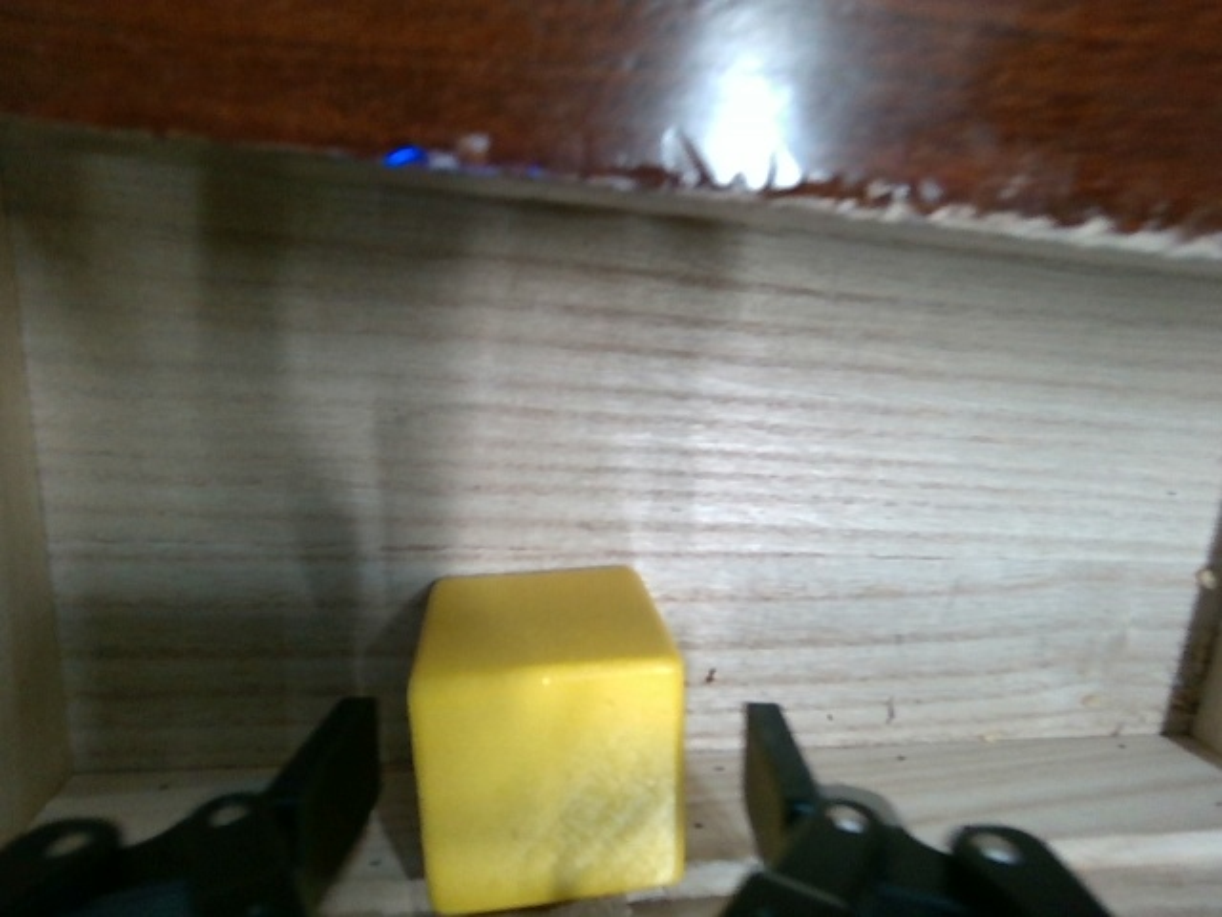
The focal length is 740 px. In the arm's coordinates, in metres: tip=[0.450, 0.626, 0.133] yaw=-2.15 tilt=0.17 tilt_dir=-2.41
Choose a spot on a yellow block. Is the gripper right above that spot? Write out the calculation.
Yellow block: pixel (552, 738)
Where the gripper would land: (567, 730)
Offset right in the picture: about -0.006 m
Offset up in the picture: about 0.014 m
Picture right, in the arm's axes = (cos(yaw), sin(yaw)) = (cos(-2.15), sin(-2.15)) = (-0.547, -0.837)
Picture up, in the arm's axes = (-sin(yaw), cos(yaw)) = (0.837, -0.547)
Move = offset right * picture right + offset up * picture up = -0.006 * (-0.547, -0.837) + 0.014 * (0.837, -0.547) = (0.015, -0.003) m
Target = tip + move = (0.450, 0.626) + (0.015, -0.003) = (0.465, 0.623) m
Length of the move = sqrt(0.015^2 + (-0.003)^2) = 0.015 m
Lined up (within 0.02 m)? 0.015 < 0.02, so yes
